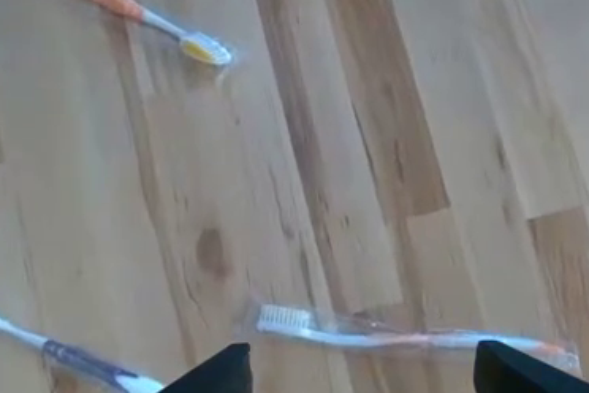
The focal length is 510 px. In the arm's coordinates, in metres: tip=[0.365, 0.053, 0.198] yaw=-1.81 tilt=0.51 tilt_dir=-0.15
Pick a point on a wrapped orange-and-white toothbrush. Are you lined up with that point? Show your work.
Wrapped orange-and-white toothbrush: at (401, 335)
Going straight down, the gripper lands at: (357, 352)
Offset right in the picture ~ 0.027 m
Offset up in the picture ~ 0.011 m
Picture right, in the arm's axes = (cos(yaw), sin(yaw)) = (cos(-1.81), sin(-1.81)) = (-0.237, -0.972)
Picture up, in the arm's axes = (-sin(yaw), cos(yaw)) = (0.972, -0.237)
Move = offset right * picture right + offset up * picture up = 0.027 * (-0.237, -0.972) + 0.011 * (0.972, -0.237) = (0.004, -0.029) m
Target = tip + move = (0.365, 0.053) + (0.004, -0.029) = (0.369, 0.024) m
Length of the move = sqrt(0.004**2 + (-0.029)**2) = 0.029 m
Lined up (within 0.02 m)? 0.029 >= 0.02, so no
